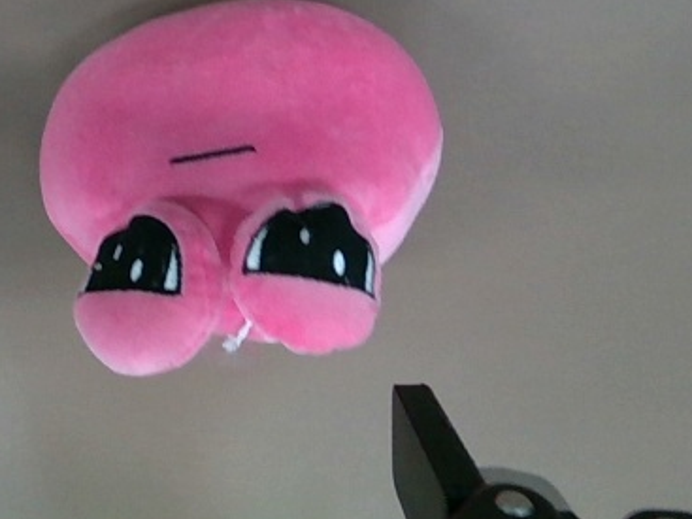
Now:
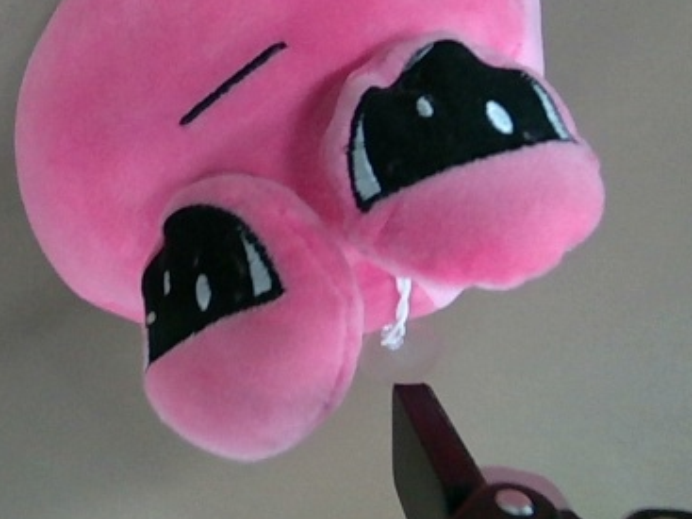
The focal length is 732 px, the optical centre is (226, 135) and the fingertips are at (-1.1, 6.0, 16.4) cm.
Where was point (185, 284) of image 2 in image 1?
[128, 259]
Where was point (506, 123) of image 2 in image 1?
[340, 267]
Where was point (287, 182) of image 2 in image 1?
[214, 231]
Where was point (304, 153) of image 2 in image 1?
[232, 219]
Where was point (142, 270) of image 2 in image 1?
[104, 235]
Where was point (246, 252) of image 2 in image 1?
[170, 261]
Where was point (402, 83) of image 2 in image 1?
[301, 215]
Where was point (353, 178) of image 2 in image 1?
[248, 252]
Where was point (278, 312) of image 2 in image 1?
[171, 303]
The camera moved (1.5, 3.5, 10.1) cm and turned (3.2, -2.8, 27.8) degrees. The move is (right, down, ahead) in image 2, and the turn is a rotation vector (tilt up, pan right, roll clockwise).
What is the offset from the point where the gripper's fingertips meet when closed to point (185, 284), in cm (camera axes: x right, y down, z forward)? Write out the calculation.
Match in image 1: (128, 259)
Lens distortion: small
Without the rotation = (128, 259) rotated by (-3.2, 2.8, -27.8) degrees = (241, 323)
Shift in x = 241 - 185 = 56 px
Pixels from centre = 241 - 226 = 15 px
Depth = (focal length * move right - pixels from centre * move ahead) / shift = (732 * 1.5 - 15 * 10.1) / 56 = (1098 - 151.5) / 56 = 946.5 / 56 = 16.9 cm
Right of the camera = (x - centre x) * depth / focal length = (185 - 226) * 16.9 / 732 = -0.9 cm
Down from the camera = (y - centre y) * depth / focal length = (284 - 135) * 16.9 / 732 = 3.4 cm
From the fingertips = (right, down, depth) - fingertips = (-0.9, 3.4, 16.9) - (-1.1, 6.0, 16.4) = (0.2, -2.6, 0.5) cm
Between the fingers? no
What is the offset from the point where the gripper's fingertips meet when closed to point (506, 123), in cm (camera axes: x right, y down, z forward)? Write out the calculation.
Match in image 1: (340, 267)
Lens distortion: small
Without the rotation = (340, 267) rotated by (-3.2, 2.8, -27.8) degrees = (436, 231)
Shift in y = 231 - 123 = 108 px
Pixels from centre = 231 - 135 = 96 px
Depth = (focal length * move down - pixels from centre * move ahead) / shift = (732 * 3.5 - 96 * 10.1) / 108 = (2562 - 969.6) / 108 = 1592.4 / 108 = 14.7 cm
Right of the camera = (x - centre x) * depth / focal length = (506 - 226) * 14.7 / 732 = 5.6 cm
Down from the camera = (y - centre y) * depth / focal length = (123 - 135) * 14.7 / 732 = -0.2 cm
From the fingertips = (right, down, depth) - fingertips = (5.6, -0.2, 14.7) - (-1.1, 6.0, 16.4) = (6.7, -6.2, -1.7) cm
Between the fingers? no
